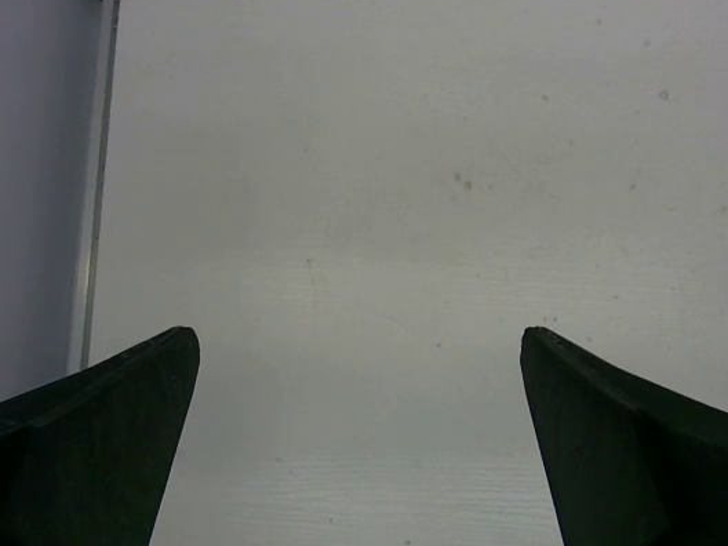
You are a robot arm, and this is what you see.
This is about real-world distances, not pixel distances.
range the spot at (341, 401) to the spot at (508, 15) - 34.7 centimeters
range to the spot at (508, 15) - 44.8 centimeters
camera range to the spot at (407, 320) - 42.7 centimeters
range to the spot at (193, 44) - 46.3 centimeters
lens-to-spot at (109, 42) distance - 48.1 centimeters
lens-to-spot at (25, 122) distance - 42.4 centimeters
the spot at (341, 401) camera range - 42.4 centimeters
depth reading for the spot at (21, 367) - 42.7 centimeters
